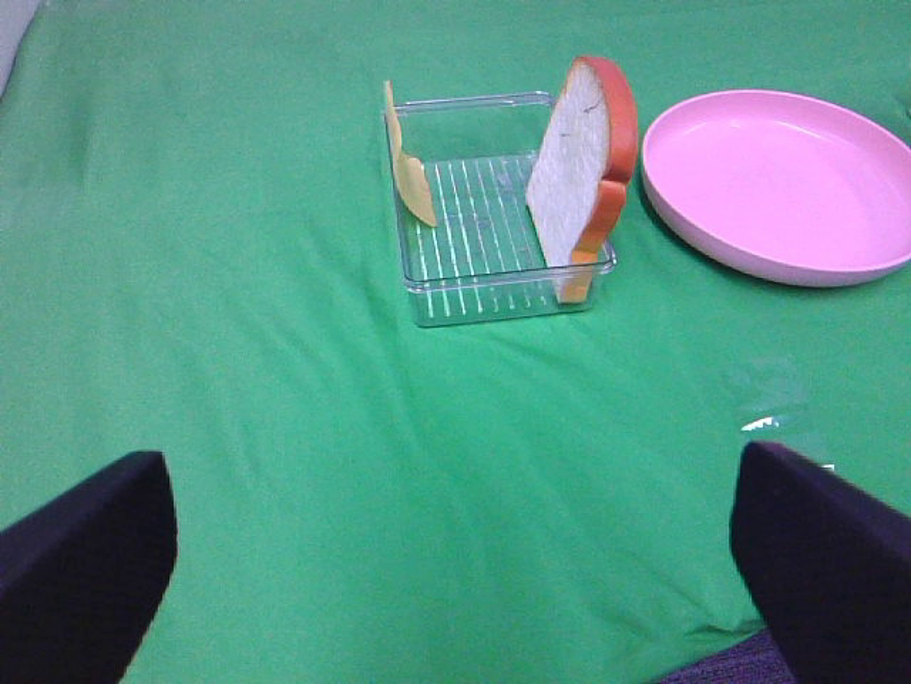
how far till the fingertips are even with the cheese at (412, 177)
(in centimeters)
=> 43.1 centimeters.
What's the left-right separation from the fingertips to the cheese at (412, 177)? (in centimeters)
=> Left by 2.5 centimeters.
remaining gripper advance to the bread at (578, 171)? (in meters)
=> 0.338 meters.
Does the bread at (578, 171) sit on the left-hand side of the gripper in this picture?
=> Nope.
